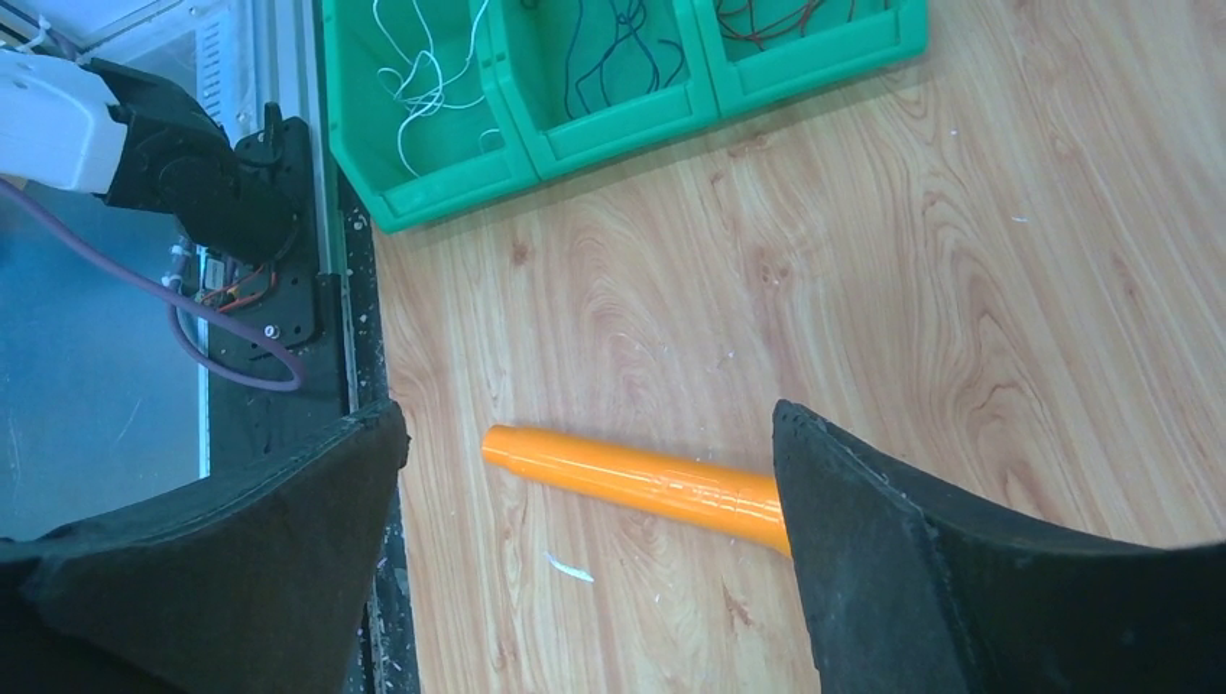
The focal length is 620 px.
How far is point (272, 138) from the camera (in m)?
0.51
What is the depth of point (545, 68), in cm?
45.3
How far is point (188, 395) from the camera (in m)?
0.49
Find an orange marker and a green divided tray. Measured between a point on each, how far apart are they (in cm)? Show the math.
Orange marker: pixel (713, 498), depth ≈ 32.3 cm
Green divided tray: pixel (610, 80), depth ≈ 43.6 cm
Gap in the image plane ≈ 27.1 cm
Depth gap = 43.6 − 32.3 = 11.3 cm
Straight-line distance = √(gap in the image plane² + depth gap²) = √(27.1² + 11.3²) = 29.4 cm
